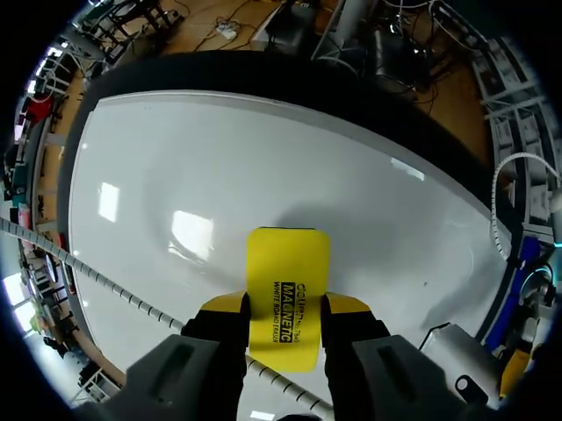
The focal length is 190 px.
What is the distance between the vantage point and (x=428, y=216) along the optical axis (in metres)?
0.153

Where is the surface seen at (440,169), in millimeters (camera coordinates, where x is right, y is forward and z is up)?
(173, 149, 51)

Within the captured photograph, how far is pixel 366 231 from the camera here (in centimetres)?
15.4

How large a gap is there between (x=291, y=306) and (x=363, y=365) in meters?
0.065

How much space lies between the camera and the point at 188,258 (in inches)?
6.13

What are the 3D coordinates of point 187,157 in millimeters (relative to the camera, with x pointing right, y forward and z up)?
(-92, 149, 54)

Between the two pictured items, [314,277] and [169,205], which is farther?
[169,205]

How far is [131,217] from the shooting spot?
153 millimetres

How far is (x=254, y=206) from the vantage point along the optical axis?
153 millimetres

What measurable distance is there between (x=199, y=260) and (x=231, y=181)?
0.079m

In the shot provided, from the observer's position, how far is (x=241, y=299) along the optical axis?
0.310 ft

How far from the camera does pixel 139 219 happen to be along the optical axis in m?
0.153

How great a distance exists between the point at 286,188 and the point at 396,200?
104 millimetres

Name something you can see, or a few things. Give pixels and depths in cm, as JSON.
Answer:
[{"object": "eraser", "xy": [289, 284], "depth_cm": 10.3}]

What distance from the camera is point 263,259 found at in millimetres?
105

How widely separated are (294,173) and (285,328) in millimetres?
117

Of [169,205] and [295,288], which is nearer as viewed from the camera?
[295,288]
